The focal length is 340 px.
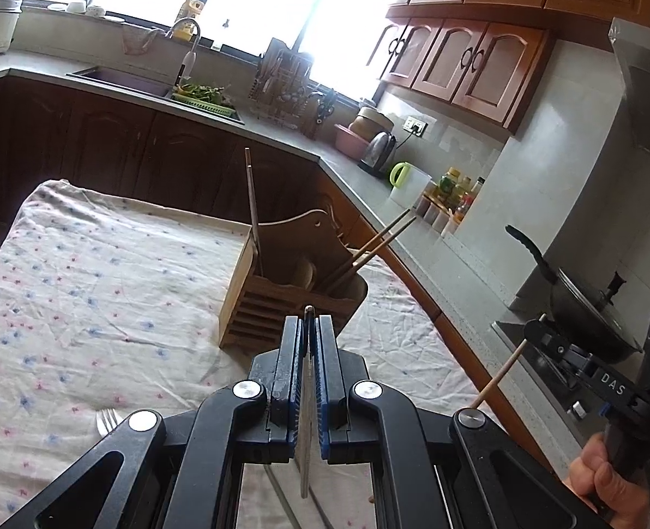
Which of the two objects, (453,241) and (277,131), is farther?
(277,131)

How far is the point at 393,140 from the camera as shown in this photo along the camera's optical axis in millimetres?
1492

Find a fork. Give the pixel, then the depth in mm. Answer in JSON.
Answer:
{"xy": [106, 422], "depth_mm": 234}

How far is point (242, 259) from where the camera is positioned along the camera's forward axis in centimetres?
39.0

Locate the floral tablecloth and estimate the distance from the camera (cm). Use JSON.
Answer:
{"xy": [76, 297], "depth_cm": 32.5}

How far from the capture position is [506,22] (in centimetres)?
89.2

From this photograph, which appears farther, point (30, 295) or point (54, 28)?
point (54, 28)

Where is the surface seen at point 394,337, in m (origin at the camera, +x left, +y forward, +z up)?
(-0.128, 0.603, -0.134)

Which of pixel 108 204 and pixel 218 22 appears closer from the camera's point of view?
pixel 108 204

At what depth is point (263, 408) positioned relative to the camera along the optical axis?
7.5 centimetres

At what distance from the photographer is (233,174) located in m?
1.331

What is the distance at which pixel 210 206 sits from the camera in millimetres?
1386

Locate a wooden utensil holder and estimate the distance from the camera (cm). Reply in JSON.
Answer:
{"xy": [266, 297], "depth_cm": 36.8}

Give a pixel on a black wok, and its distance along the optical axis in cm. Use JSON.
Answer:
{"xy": [588, 313], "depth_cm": 56.7}

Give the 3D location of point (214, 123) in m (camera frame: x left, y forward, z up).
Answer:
(0.421, 1.164, 0.540)

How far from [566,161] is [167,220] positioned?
105.1 cm

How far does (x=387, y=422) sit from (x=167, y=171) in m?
1.389

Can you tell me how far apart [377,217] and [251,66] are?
1178 mm

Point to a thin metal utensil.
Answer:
(305,428)

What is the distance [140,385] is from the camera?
292mm

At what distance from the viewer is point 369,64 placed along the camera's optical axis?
5.603ft

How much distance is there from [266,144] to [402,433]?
1360mm
